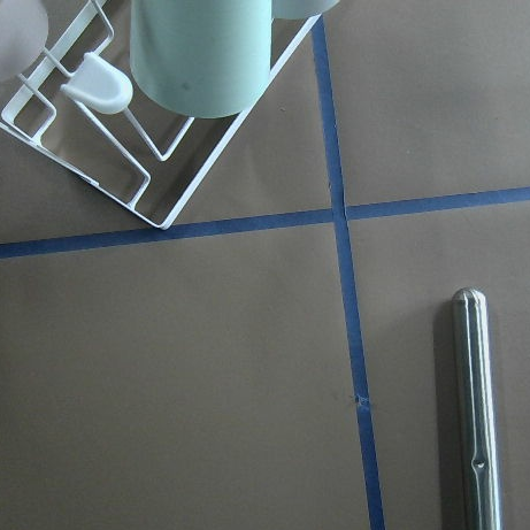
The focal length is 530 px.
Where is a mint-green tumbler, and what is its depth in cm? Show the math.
Location: (201, 52)
Endpoints: (130, 59), (269, 59)
Size in the image = 269 - 130 = 139 px
Actual size ≈ 7.1 cm
Distance = focal length * actual size / size in the image = 530 * 7.1 / 139 = 27.1 cm
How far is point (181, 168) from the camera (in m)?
0.37
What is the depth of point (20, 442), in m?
0.36
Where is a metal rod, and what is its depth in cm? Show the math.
Location: (482, 485)
Endpoints: (461, 420), (494, 418)
Size in the image = sqrt((494 - 461)^2 + (420 - 418)^2) = 33 px
Actual size ≈ 2.2 cm
Distance = focal length * actual size / size in the image = 530 * 2.2 / 33 = 35.3 cm
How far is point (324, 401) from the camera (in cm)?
37.3
